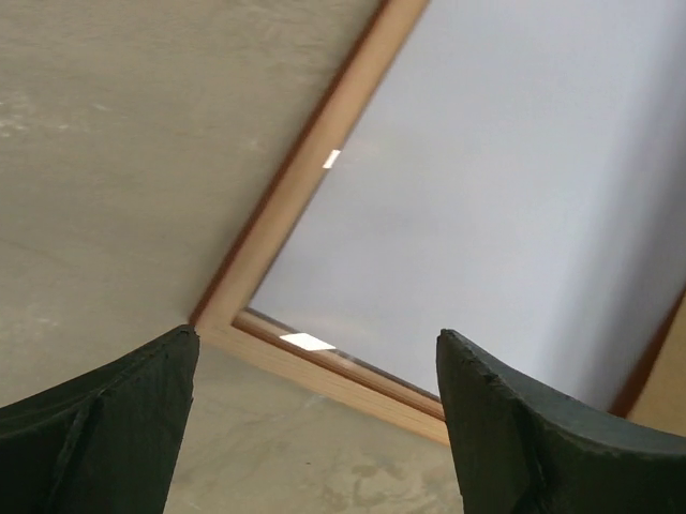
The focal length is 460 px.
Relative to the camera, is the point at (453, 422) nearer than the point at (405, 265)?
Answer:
yes
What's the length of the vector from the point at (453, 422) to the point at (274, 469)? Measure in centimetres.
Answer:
roughly 17.7 cm
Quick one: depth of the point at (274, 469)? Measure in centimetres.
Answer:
roughly 26.7 cm
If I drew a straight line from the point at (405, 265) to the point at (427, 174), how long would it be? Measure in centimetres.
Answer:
roughly 5.3 cm
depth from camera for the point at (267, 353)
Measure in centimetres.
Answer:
roughly 24.8 cm
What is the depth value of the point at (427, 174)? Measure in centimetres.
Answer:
roughly 25.8 cm
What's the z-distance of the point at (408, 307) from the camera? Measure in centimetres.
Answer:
roughly 27.4 cm
